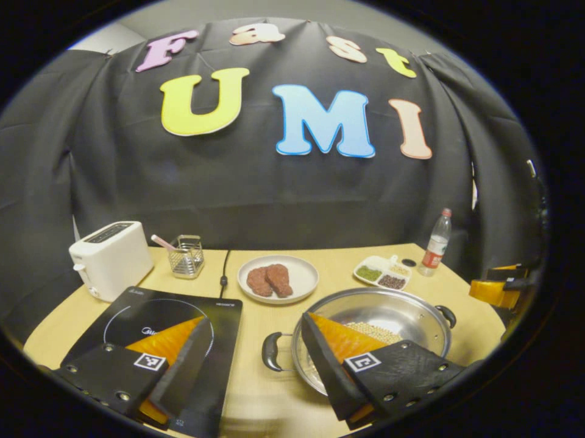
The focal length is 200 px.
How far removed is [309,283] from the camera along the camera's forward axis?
499 millimetres

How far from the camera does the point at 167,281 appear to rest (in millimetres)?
448

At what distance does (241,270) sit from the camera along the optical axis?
1.676 ft

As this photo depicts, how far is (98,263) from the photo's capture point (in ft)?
0.85

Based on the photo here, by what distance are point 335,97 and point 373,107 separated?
6.59 inches

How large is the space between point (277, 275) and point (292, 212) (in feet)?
0.97

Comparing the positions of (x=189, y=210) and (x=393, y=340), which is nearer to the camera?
(x=393, y=340)

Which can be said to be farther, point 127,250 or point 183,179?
point 183,179

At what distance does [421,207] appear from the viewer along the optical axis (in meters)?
0.79

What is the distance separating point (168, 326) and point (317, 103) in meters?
0.84

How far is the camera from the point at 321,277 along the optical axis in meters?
0.54

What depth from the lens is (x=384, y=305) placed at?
0.34 metres

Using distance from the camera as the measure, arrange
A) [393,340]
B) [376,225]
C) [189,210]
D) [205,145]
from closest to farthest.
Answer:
[393,340]
[205,145]
[189,210]
[376,225]

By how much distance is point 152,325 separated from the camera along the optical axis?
23.1 cm

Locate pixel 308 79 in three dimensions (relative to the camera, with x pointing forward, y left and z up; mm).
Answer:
(552, -92, 586)

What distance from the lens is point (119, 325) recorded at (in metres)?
0.20

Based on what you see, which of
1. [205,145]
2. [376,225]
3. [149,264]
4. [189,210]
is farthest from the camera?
[376,225]

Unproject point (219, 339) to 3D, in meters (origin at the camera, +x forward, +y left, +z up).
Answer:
(0.246, 0.110, -0.228)

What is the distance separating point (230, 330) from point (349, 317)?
8.85 inches

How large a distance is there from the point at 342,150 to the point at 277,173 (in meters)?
0.26

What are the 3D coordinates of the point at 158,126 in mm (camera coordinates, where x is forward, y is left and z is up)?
(509, 469, 398)

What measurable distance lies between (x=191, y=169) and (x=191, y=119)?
211 mm

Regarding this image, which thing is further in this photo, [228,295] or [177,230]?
[177,230]
